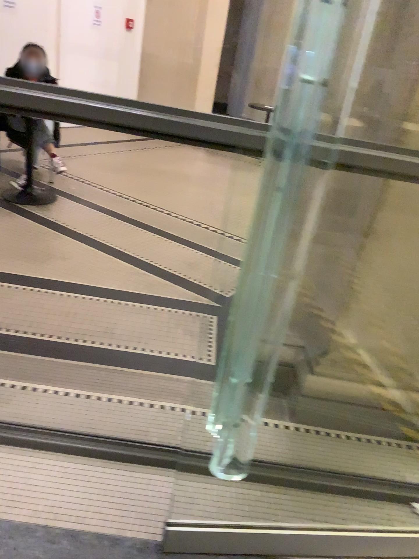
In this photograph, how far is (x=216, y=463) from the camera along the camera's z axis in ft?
4.31

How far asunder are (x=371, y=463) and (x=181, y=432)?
29.6 inches

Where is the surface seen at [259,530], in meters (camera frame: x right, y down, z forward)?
(0.15, 0.74, 1.34)

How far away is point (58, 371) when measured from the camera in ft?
6.04

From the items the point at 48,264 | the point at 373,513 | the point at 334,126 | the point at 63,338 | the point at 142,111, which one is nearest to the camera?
the point at 142,111

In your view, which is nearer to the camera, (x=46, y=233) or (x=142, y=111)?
(x=142, y=111)

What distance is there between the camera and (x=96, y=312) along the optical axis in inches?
55.0

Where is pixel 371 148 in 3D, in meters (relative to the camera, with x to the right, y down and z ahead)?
(0.41, -0.32, 1.17)

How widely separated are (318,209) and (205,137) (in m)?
0.83

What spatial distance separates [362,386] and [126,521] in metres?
1.06

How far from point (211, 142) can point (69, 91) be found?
379 millimetres

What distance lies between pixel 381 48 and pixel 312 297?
0.99m

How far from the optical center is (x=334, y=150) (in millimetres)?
1113

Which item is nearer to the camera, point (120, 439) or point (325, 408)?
point (120, 439)

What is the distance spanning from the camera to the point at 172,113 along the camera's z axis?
3.80 ft

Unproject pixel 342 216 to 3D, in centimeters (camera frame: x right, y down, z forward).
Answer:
(53, -23, 184)

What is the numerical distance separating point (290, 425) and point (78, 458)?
85 cm

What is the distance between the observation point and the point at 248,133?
116 centimetres

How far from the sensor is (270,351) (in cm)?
105

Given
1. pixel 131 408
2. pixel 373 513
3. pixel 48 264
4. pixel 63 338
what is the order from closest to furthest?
pixel 48 264 < pixel 63 338 < pixel 373 513 < pixel 131 408

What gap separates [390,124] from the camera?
5.37 feet

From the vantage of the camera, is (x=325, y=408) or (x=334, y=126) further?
(x=325, y=408)

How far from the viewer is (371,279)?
5.80ft
